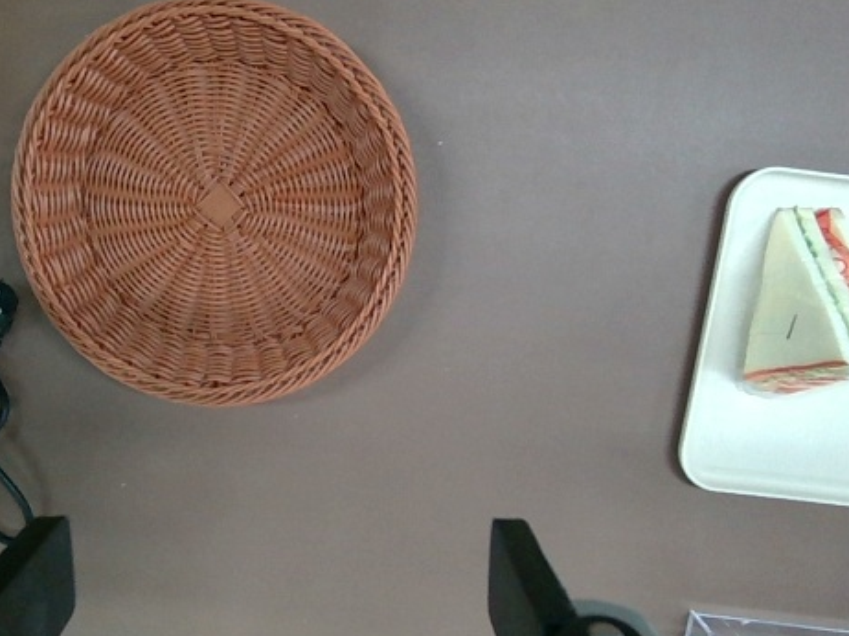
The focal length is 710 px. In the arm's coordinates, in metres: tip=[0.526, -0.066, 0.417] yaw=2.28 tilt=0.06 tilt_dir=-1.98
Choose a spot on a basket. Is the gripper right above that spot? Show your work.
Basket: at (214, 177)
Going straight down, the gripper lands at: (333, 311)
Offset right in the image ≈ -0.091 m
Offset up in the image ≈ 0.104 m
Image right, in the arm's axes = (cos(yaw), sin(yaw)) = (cos(2.28), sin(2.28)) = (-0.651, 0.759)
Image up, in the arm's axes = (-sin(yaw), cos(yaw)) = (-0.759, -0.651)
Move = offset right * image right + offset up * image up = -0.091 * (-0.651, 0.759) + 0.104 * (-0.759, -0.651) = (-0.020, -0.137) m
Target = tip + move = (0.526, -0.066) + (-0.020, -0.137) = (0.506, -0.203) m
Length of the move = sqrt((-0.020)^2 + (-0.137)^2) = 0.138 m
Lined up (within 0.02 m)? 0.138 >= 0.02, so no
